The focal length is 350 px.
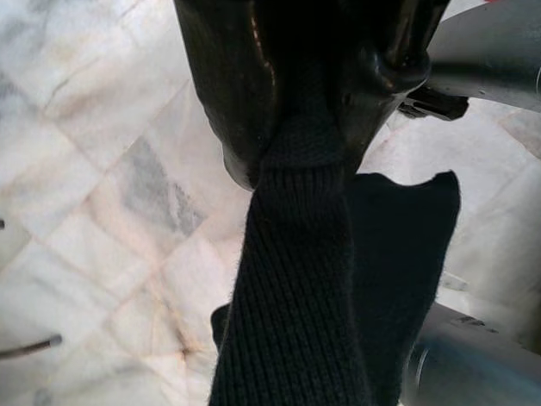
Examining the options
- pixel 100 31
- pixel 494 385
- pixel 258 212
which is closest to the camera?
pixel 258 212

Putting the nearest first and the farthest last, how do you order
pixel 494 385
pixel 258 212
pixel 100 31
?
pixel 258 212 → pixel 494 385 → pixel 100 31

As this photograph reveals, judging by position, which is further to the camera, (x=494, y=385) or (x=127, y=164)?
(x=127, y=164)

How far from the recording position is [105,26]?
66.6cm

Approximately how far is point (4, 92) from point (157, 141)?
300 millimetres

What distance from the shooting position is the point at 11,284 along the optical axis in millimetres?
819

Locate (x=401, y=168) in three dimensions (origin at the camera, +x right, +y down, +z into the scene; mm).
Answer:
(311, -82, 821)

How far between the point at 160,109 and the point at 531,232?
909mm

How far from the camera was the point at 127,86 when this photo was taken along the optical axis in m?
0.69

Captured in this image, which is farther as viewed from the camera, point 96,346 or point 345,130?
point 96,346

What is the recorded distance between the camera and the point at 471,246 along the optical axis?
2.722 ft

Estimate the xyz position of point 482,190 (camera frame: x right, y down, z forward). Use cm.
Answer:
(50.9, -2.9, 82.6)

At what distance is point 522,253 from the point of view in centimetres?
83.8

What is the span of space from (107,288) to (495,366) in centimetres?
80.9

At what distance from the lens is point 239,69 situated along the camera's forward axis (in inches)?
2.23

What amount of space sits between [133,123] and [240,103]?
718 mm

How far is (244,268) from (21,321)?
1014mm

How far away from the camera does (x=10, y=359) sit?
2.763 ft

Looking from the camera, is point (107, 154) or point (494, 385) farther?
point (107, 154)

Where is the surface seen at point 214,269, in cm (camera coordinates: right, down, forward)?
(-12.8, 15.4, 81.0)

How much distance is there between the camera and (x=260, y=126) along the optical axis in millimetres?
63

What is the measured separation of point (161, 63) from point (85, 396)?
799mm

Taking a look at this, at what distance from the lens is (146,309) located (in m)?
0.83
